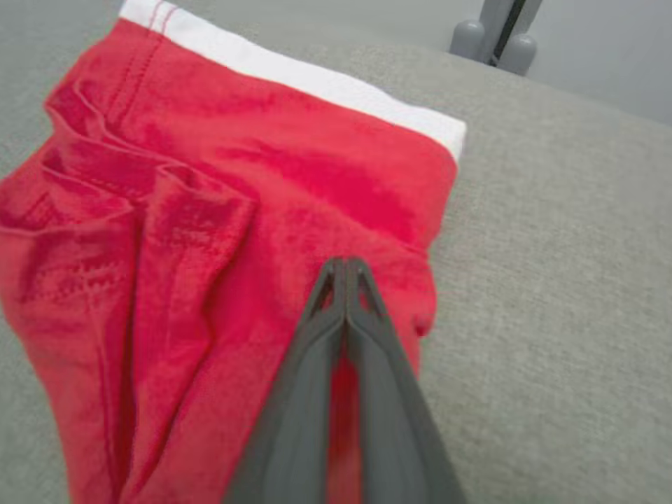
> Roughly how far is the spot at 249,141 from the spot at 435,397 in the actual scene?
11.2 cm
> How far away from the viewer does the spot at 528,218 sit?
15.6 cm
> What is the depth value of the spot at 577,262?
14.5 cm
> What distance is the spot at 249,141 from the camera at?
12.1 cm
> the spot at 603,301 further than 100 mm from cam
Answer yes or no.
yes
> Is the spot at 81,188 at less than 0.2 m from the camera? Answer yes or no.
yes
